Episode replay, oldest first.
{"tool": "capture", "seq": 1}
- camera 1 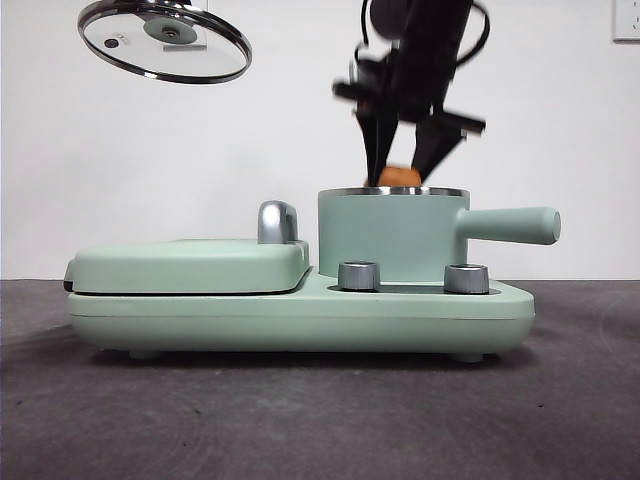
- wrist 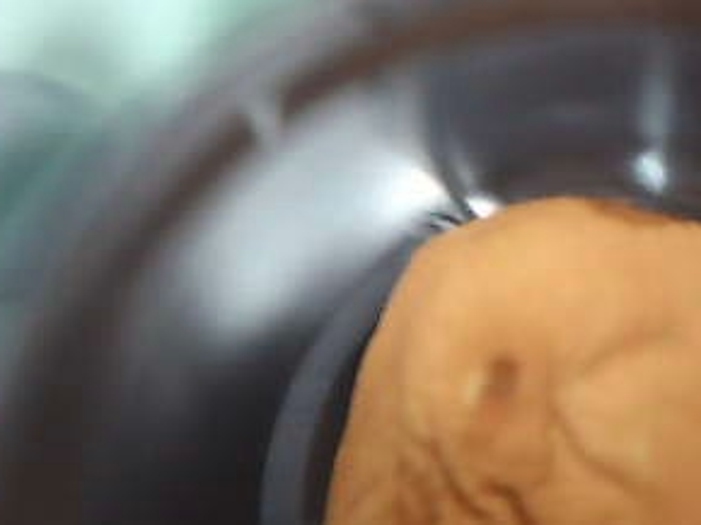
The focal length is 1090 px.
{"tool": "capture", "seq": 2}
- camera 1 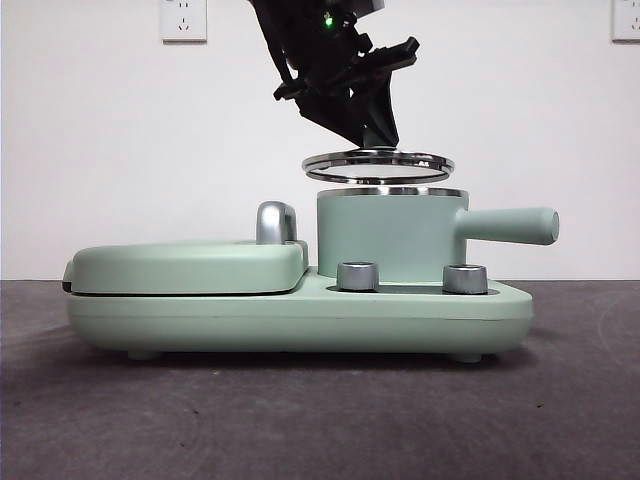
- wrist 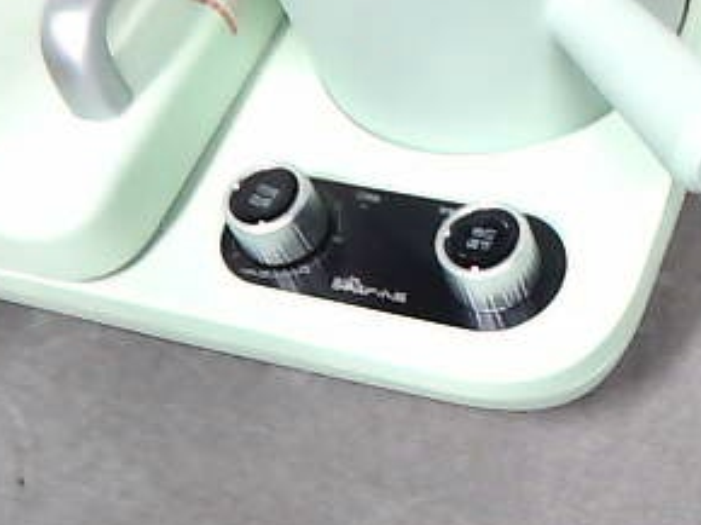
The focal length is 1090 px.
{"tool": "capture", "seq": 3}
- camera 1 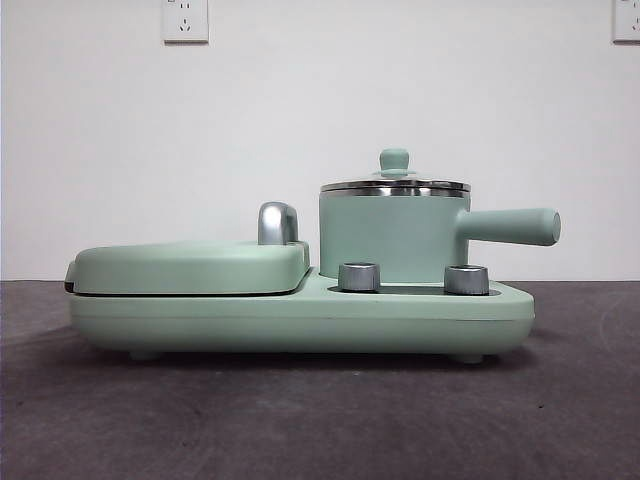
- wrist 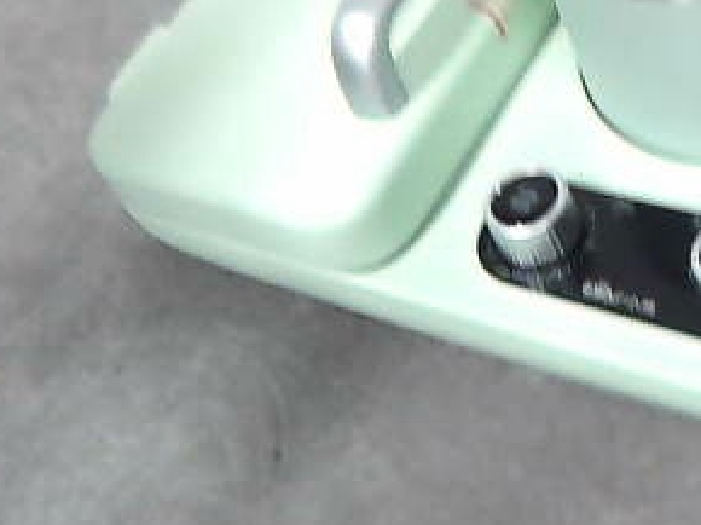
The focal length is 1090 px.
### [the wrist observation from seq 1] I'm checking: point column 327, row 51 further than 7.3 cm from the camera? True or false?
True.

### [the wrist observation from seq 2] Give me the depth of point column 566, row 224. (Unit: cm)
38.2 cm.

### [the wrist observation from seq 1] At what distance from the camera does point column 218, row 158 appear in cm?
15.1 cm.

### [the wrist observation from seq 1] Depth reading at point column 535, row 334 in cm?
8.6 cm.

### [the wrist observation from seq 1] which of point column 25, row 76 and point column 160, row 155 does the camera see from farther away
Point column 25, row 76.

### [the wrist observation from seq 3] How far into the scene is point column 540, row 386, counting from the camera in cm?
44.0 cm.

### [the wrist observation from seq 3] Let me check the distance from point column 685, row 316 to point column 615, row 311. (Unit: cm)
2.6 cm.

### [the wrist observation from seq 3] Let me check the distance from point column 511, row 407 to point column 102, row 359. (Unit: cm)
21.9 cm.

